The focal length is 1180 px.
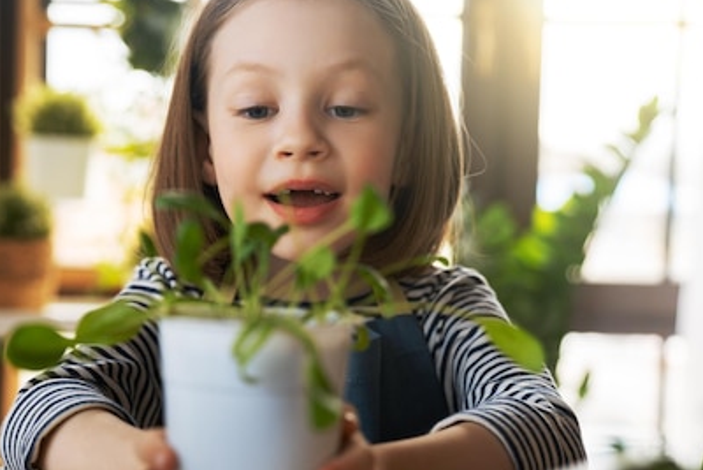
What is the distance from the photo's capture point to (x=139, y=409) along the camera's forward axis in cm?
113

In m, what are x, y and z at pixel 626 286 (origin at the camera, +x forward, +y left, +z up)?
(3.16, -0.73, -0.14)

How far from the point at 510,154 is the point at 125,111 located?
1.00m

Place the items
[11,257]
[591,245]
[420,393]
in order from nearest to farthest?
1. [420,393]
2. [11,257]
3. [591,245]

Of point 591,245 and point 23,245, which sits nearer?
point 23,245

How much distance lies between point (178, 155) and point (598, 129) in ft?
6.76

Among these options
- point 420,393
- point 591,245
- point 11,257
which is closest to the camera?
point 420,393

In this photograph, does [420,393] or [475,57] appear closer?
[420,393]

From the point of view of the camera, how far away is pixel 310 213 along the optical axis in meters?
1.10

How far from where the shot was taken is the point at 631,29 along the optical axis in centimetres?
318

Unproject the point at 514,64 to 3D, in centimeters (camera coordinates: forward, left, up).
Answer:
(311, -42, 44)

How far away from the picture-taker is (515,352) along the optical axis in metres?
0.64

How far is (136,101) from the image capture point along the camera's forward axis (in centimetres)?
282

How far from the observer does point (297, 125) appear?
1.08 metres

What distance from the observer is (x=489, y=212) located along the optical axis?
286 cm

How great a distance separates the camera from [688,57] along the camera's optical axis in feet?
10.2

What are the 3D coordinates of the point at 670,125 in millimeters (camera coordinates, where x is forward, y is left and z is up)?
(3153, -836, 285)

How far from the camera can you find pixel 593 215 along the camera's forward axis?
2819mm

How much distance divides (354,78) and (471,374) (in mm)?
298

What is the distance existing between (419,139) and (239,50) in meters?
0.23

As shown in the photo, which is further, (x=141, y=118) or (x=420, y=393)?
(x=141, y=118)

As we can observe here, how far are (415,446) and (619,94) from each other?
2474 mm

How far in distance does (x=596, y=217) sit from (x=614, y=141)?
0.94ft
